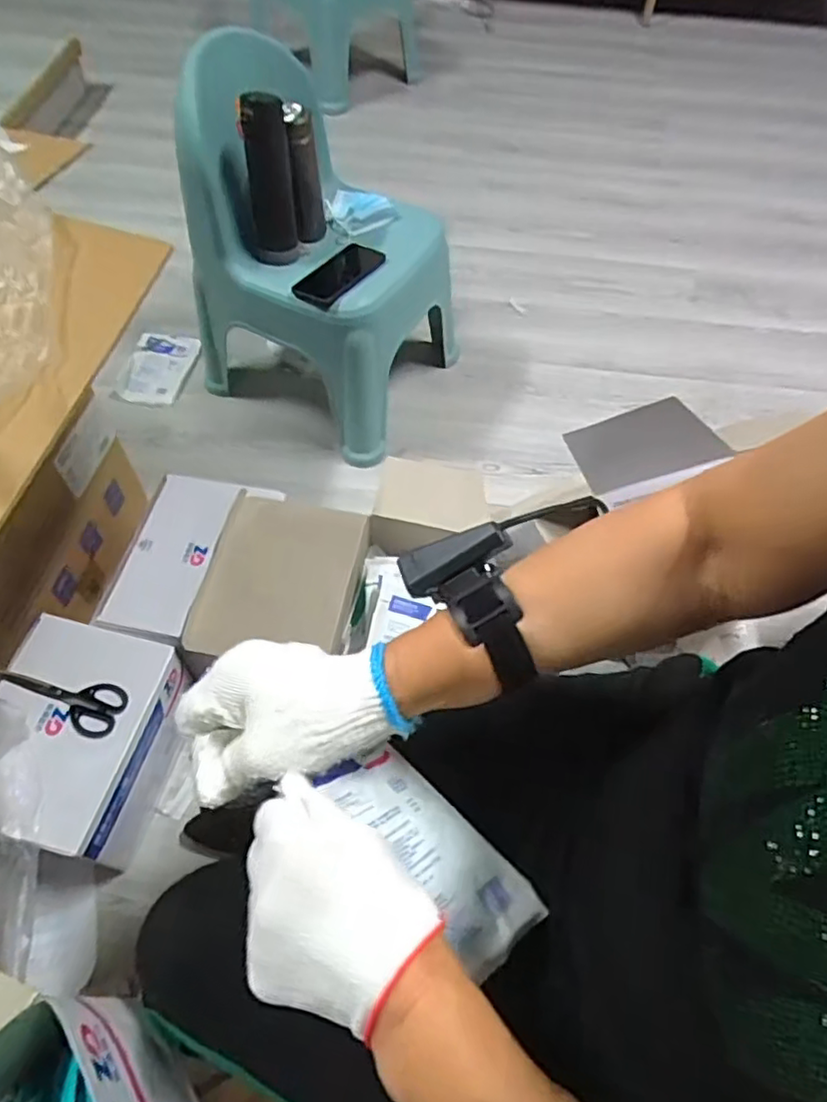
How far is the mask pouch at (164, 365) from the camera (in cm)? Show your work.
Opposite edges: (172, 335), (143, 405)
Real span ≈ 15.9 cm
Span in pixels = √((172 − 143)² + (405 − 335)²) = 76 px
Focal length ≈ 650 px
Distance = focal length × real span / span in pixels = 650 × 15.9 / 76 = 136.0 cm
